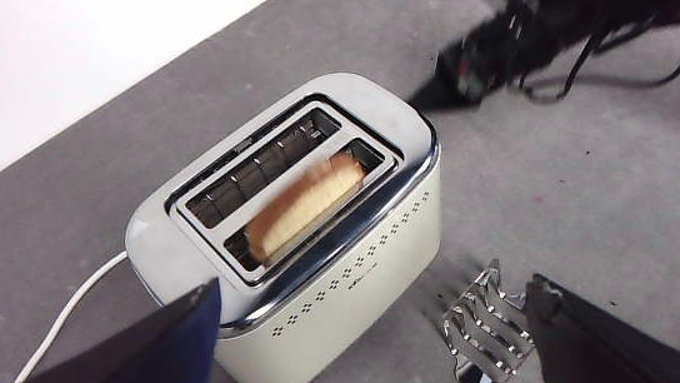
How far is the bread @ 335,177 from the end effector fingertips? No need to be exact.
approx. 0.31 m
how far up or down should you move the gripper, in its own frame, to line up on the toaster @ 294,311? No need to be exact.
down 0.16 m
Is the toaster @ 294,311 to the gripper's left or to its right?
left
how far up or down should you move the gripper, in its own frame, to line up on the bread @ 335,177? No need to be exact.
down 0.08 m
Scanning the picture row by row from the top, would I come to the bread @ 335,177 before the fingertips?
yes
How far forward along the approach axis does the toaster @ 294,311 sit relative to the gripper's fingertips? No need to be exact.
approx. 0.24 m
